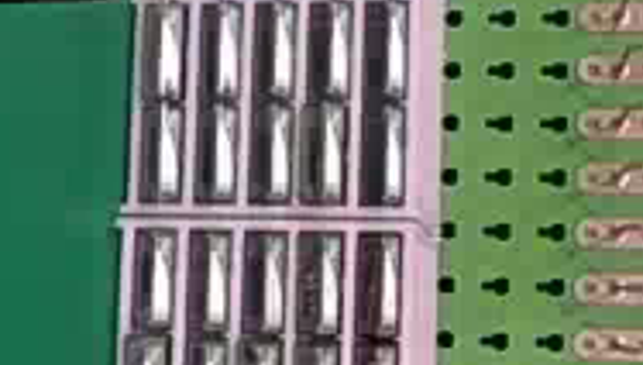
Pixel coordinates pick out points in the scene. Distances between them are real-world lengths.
point (135, 180) → point (355, 91) length: 7.0 inches.
lens-to-point (555, 266) distance: 25.3 inches.
viewer distance to point (355, 91): 21.9 inches.
camera depth of point (63, 235): 20.8 inches.
